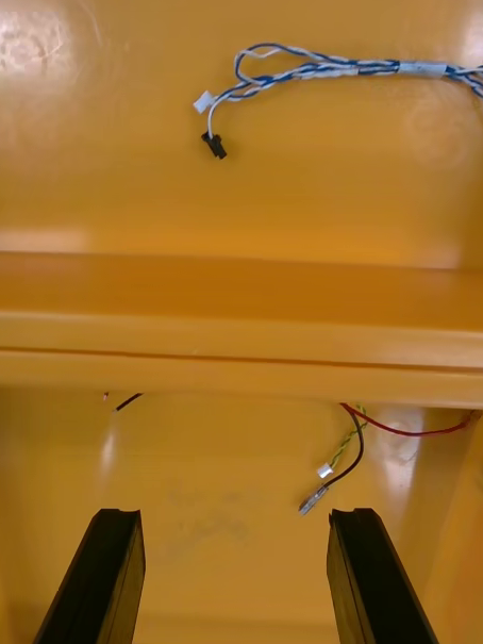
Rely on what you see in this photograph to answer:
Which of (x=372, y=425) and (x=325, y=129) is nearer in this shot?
(x=325, y=129)

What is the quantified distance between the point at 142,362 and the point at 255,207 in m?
0.090

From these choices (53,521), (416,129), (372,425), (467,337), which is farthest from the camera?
(53,521)

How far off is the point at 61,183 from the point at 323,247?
0.126m

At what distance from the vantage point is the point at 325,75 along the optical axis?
171 mm

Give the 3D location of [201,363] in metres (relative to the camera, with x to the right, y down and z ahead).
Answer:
(-0.015, 0.015, 0.155)

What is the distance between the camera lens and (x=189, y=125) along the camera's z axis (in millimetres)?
181

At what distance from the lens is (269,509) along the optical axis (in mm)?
265

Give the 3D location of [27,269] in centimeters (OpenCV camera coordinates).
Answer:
(-9.7, -2.3, 18.7)

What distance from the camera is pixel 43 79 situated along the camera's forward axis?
0.576 feet

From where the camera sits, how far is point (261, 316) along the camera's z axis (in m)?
0.153

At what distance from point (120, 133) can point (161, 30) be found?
44mm

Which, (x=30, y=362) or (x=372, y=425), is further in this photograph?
(x=372, y=425)

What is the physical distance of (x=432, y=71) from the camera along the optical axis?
16.9 cm

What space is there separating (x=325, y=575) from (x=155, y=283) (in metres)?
0.238

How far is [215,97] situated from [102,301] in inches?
3.83

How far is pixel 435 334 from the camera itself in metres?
0.149

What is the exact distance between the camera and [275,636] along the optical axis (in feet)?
1.023

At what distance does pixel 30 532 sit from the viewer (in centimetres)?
27.8

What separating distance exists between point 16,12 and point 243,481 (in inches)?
10.17

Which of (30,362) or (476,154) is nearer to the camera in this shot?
(30,362)

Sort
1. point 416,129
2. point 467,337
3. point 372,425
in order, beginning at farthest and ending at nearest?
point 372,425 → point 416,129 → point 467,337

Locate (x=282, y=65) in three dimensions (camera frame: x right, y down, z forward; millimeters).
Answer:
(17, -106, 172)
